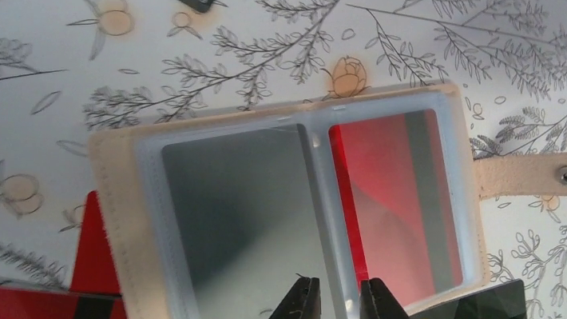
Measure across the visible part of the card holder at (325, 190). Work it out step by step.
Real size ≈ 15.7 cm
Edges: (113, 254), (477, 205)
Size in pixels = sqrt((477 - 113)^2 + (254 - 205)^2) = 367 px
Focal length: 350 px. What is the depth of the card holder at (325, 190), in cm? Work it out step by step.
Depth = focal length * real size / size in pixels = 350 * 15.7 / 367 = 15.0 cm
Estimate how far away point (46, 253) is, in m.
0.117
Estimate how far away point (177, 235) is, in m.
0.120
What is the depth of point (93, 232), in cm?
12.1
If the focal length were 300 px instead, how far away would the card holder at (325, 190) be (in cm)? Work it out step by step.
Depth = focal length * real size / size in pixels = 300 * 15.7 / 367 = 12.8 cm
